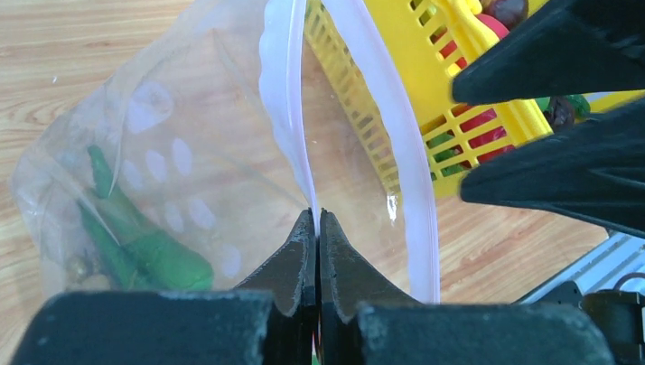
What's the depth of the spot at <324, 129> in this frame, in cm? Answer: Approximately 47.8 centimetres.
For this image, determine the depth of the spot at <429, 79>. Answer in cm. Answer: 33.7 centimetres from the camera.
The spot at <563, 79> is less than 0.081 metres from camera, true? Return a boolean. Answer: false
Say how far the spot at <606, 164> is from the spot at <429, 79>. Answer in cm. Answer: I get 25.5 centimetres.
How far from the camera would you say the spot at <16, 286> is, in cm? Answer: That's 31.9 centimetres.
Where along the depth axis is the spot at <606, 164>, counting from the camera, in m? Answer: It's about 0.097 metres away.
